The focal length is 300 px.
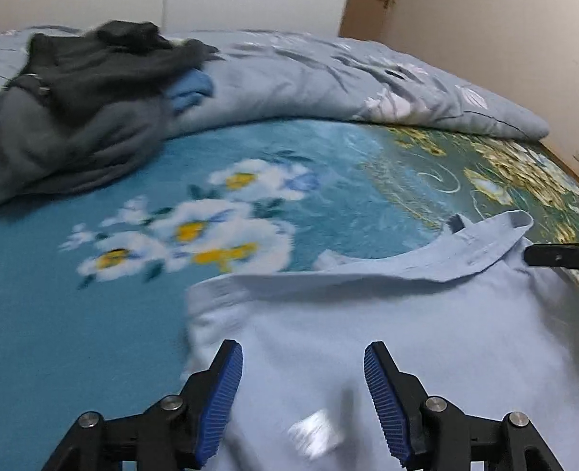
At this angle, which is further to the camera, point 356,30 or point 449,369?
point 356,30

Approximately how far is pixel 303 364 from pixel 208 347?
0.156 feet

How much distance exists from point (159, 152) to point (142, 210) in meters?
0.098

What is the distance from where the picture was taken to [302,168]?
0.297m

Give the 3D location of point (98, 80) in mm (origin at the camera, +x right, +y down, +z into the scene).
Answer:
(-186, -158, 215)

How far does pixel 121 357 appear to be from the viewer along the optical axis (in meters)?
0.142

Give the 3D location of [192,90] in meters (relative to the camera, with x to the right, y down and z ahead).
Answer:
(-0.117, -0.178, 0.315)

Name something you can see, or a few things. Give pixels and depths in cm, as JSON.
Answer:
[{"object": "pale quilt", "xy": [343, 75], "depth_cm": 44.4}, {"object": "light blue shirt", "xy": [415, 329], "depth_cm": 16.0}, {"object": "floral blanket", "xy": [56, 315], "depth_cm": 15.1}]

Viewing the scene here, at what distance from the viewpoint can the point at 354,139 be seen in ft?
1.203

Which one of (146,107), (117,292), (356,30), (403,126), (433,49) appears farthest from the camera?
(356,30)

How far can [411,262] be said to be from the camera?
206 mm

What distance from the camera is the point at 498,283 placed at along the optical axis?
19.6cm

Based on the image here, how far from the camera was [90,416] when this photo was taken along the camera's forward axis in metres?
0.059

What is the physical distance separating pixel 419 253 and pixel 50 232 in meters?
0.318

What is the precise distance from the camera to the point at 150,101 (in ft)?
0.913

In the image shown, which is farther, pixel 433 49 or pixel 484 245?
pixel 433 49

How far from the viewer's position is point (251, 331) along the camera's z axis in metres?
0.143

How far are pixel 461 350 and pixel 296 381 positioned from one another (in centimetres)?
10.8
